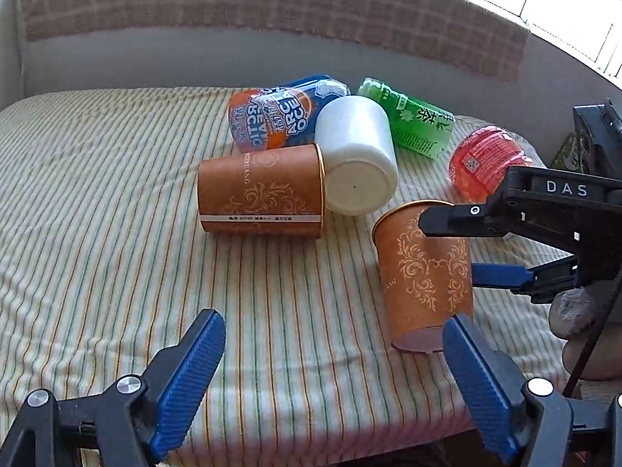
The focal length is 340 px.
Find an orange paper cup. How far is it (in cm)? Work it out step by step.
Location: (426, 272)
Opposite edges: (382, 284), (470, 268)
Apparent size = sqrt((470 - 382)**2 + (284 - 268)**2) = 89 px
Real size ~ 5.6 cm
Distance = focal length * real size / apparent size = 340 * 5.6 / 89 = 21.4 cm
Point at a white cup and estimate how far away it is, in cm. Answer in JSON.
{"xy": [352, 136], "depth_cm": 25.7}
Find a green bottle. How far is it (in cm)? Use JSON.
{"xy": [420, 126], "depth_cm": 36.5}
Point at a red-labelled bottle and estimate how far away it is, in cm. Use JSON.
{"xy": [479, 161], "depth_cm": 30.7}
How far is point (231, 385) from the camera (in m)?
0.17
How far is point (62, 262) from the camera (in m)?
0.19
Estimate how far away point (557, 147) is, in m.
0.75
